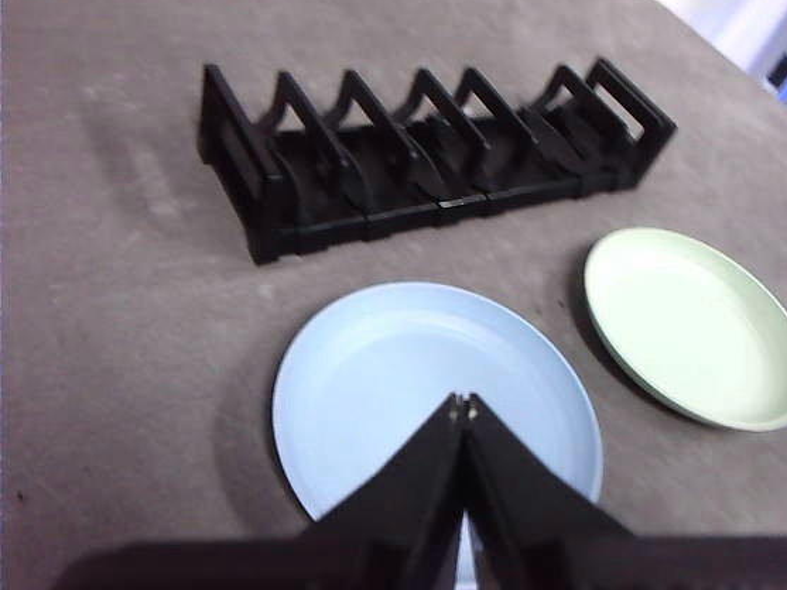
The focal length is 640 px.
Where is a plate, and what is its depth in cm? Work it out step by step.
Position in the image: (377, 359)
Opposite edges: (273, 406), (582, 385)
Apparent size = √((582 - 273)² + (406 - 385)²) = 310 px
Actual size ≈ 19.5 cm
Distance from the camera = focal length × actual size / apparent size = 640 × 19.5 / 310 = 40.3 cm
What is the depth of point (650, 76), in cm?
85.4
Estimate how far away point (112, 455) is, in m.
0.32
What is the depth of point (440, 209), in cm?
50.4
